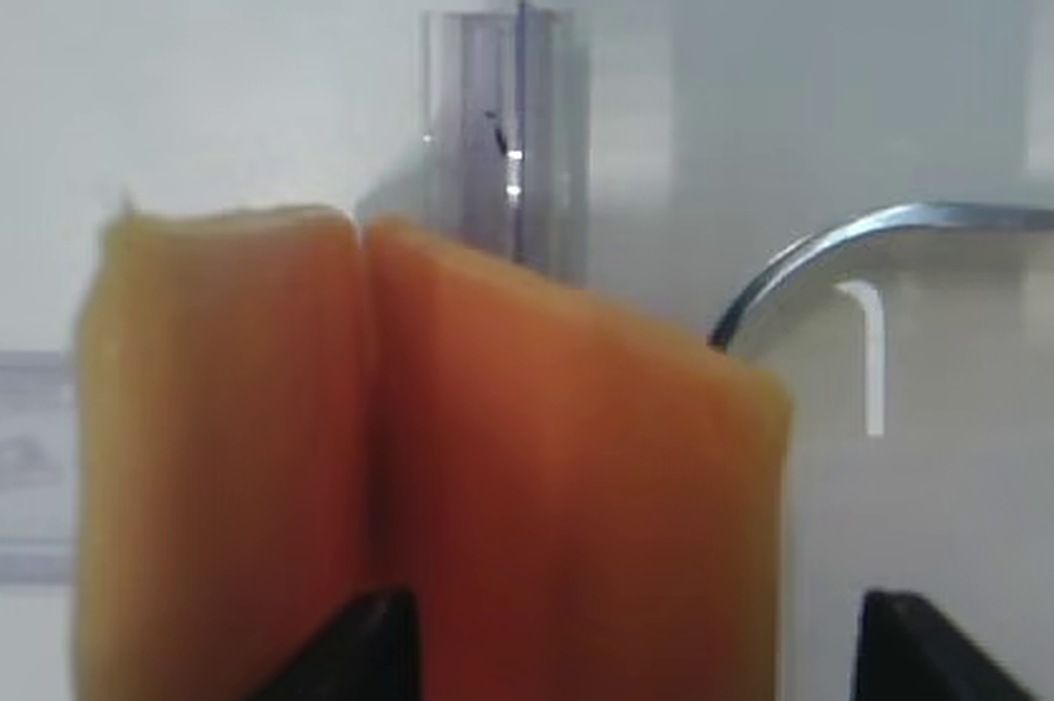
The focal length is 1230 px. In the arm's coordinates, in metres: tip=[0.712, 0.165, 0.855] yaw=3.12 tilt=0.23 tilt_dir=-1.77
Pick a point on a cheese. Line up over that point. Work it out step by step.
Cheese: at (578, 611)
Spot straight below the gripper: (638, 639)
Error right in the image ≈ -0.005 m
Error up in the image ≈ 0.004 m
Image right, in the arm's axes = (cos(yaw), sin(yaw)) = (cos(3.12), sin(3.12)) = (-1.000, 0.022)
Image up, in the arm's axes = (-sin(yaw), cos(yaw)) = (-0.022, -1.000)
Move = error right * image right + error up * image up = -0.005 * (-1.000, 0.022) + 0.004 * (-0.022, -1.000) = (0.005, -0.004) m
New position = tip + move = (0.712, 0.165) + (0.005, -0.004) = (0.717, 0.161) m
Distance to move = sqrt(0.005^2 + (-0.004)^2) = 0.006 m
Already lined up (within 0.02 m)? 0.006 < 0.02, so yes
